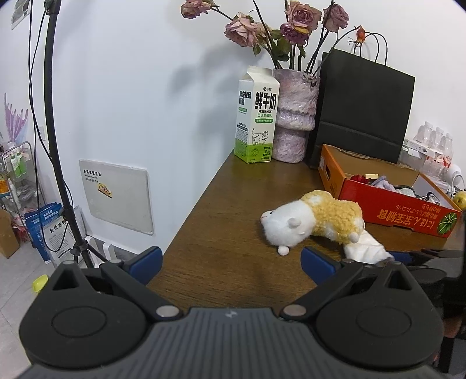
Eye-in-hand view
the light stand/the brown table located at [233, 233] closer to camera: The brown table
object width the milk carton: 0.096 metres
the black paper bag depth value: 0.445 metres
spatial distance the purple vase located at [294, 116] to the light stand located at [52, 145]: 0.606 metres
